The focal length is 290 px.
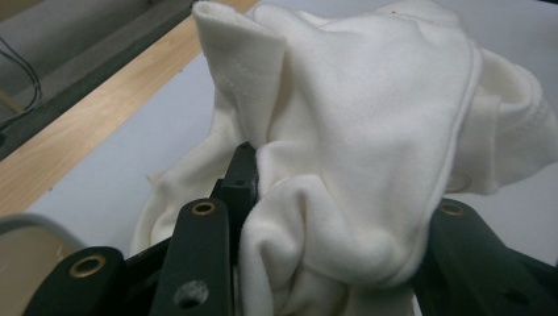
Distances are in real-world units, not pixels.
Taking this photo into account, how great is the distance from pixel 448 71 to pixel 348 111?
27mm

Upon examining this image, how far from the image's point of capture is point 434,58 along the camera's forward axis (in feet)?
0.230

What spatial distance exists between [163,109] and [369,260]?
1.109 ft

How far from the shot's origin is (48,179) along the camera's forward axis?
1.046 ft

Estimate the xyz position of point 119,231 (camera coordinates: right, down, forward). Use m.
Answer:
(-0.150, 0.068, 0.266)

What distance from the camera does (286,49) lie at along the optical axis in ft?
0.245

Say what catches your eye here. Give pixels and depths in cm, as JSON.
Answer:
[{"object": "cloth", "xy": [367, 132], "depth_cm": 6.2}]

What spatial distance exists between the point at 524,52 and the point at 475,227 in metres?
0.455

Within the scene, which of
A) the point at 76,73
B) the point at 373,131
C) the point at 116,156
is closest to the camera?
the point at 373,131

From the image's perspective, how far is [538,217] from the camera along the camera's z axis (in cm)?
26.3

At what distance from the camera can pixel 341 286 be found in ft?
0.232

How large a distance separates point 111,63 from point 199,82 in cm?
135.6

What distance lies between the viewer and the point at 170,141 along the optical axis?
0.321 meters

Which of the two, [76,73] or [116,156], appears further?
[76,73]

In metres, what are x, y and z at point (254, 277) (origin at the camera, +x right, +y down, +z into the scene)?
(-0.006, 0.027, 0.066)

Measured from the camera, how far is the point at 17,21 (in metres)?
1.653

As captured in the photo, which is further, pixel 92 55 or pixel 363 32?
pixel 92 55

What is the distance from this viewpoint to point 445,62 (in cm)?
6.9
